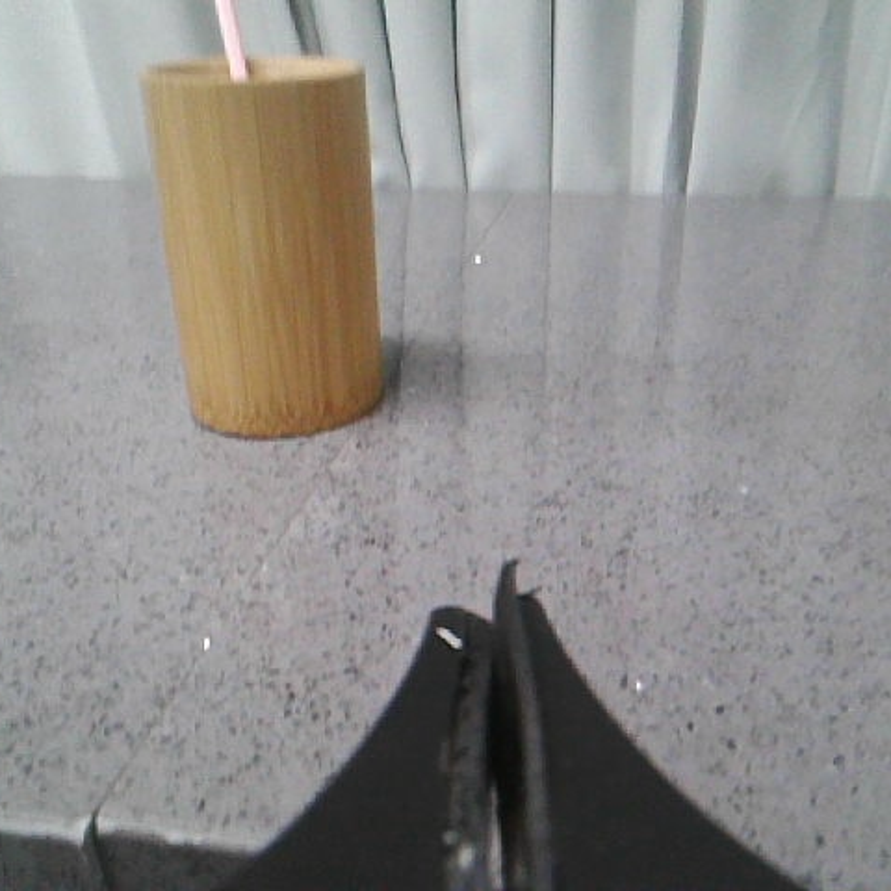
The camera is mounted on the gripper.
Where would the cup land, top or bottom, once the image is given a quarter-turn clockwise?
Answer: top
Would shifting the gripper to the left, as the camera sees it, shrink its sideways misalignment with the cup?
Answer: yes
